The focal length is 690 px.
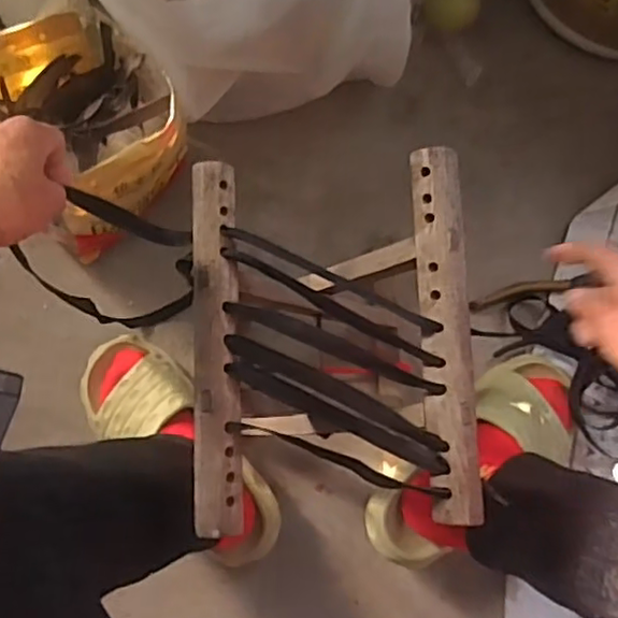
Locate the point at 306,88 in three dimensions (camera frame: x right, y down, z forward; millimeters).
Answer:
(-4, -239, 728)

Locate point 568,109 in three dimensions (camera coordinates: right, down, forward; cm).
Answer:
(32.1, -25.3, 88.0)

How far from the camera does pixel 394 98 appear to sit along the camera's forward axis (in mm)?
814

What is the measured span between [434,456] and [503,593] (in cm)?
30.6

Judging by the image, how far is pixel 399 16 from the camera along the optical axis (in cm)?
63.3

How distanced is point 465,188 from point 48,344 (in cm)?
53.4

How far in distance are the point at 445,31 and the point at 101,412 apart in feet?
1.920

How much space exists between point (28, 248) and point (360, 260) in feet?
1.244

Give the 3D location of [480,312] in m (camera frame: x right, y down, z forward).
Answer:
(0.189, 0.001, 0.789)

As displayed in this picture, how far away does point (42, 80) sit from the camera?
67.4 centimetres

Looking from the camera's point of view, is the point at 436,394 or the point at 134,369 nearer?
the point at 436,394

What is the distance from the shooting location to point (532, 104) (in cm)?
86.9

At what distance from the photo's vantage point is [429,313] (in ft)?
1.683

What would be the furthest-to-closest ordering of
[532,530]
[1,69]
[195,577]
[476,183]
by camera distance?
1. [476,183]
2. [195,577]
3. [1,69]
4. [532,530]

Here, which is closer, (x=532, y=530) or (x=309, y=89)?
(x=532, y=530)

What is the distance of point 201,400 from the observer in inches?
19.33

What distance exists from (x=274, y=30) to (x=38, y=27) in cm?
22.5

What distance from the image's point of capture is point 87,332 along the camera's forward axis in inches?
31.38

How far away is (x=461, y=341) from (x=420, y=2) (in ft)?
1.636

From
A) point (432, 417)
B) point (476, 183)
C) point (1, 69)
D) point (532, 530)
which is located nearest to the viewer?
point (432, 417)

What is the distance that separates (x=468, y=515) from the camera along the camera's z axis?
1.591ft

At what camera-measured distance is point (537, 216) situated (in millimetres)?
856
